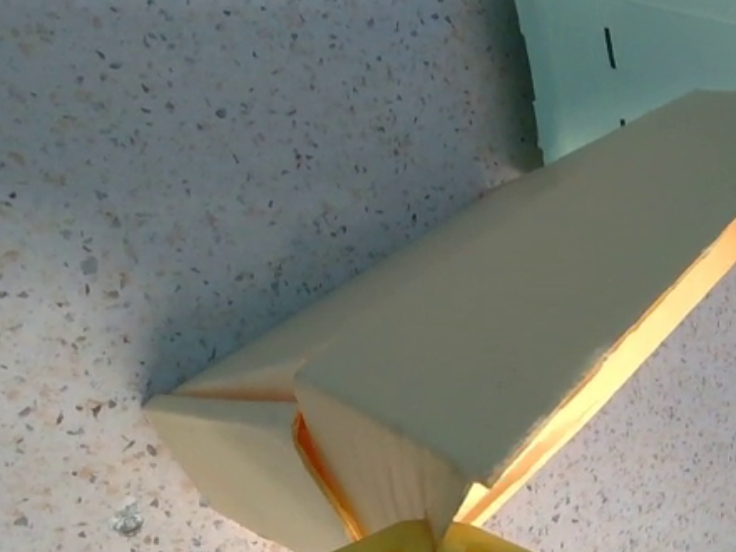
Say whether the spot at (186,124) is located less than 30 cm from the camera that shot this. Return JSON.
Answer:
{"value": true}
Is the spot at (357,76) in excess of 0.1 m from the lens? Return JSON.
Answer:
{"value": true}
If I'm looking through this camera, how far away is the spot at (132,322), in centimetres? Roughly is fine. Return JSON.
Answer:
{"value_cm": 19}
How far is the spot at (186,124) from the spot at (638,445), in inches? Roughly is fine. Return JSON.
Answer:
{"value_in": 9}
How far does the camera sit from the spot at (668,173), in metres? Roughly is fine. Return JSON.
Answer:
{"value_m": 0.16}
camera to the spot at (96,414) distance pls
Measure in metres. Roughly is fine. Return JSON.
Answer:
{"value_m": 0.18}
